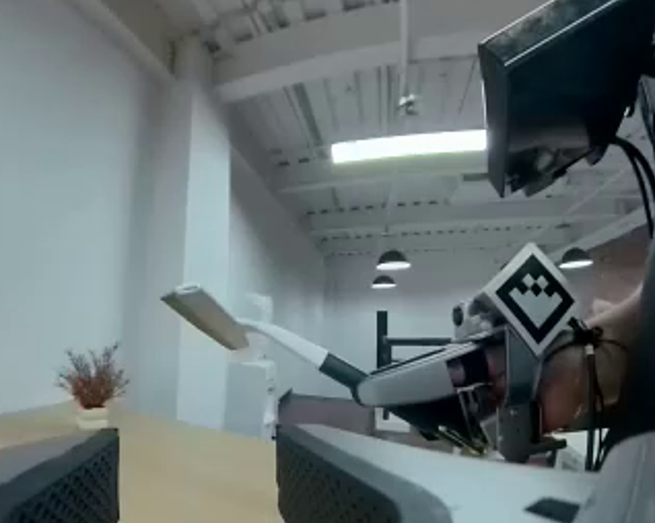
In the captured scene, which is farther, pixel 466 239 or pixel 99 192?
pixel 466 239

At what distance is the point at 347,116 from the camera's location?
2878 mm

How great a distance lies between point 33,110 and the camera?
2.476 feet

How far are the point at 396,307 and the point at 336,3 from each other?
439.7 cm

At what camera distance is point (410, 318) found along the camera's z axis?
5288mm

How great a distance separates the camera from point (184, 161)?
1493 mm

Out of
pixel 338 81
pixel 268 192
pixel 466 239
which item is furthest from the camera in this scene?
pixel 466 239

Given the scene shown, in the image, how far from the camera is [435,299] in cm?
531.1

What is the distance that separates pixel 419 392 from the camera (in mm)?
244

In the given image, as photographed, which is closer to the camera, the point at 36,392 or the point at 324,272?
the point at 36,392

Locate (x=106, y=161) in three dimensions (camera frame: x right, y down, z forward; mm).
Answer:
(-975, -494, 1147)

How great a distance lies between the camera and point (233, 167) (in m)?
2.749

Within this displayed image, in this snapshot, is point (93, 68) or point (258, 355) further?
point (258, 355)

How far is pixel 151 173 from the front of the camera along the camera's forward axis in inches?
58.37

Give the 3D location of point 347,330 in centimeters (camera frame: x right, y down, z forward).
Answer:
(34.9, 113.2, 530.1)

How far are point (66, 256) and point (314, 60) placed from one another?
1.743 metres

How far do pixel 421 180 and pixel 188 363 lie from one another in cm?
366.0

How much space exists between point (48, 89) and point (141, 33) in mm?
729

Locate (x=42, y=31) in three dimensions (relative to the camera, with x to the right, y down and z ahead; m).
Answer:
(-1.049, -1.017, 0.751)

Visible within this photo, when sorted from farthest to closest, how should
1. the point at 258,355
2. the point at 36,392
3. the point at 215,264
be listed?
the point at 258,355 > the point at 215,264 > the point at 36,392

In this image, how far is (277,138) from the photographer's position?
3.114 meters

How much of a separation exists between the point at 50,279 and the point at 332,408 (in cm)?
413.0

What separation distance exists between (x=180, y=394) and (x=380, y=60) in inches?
85.30
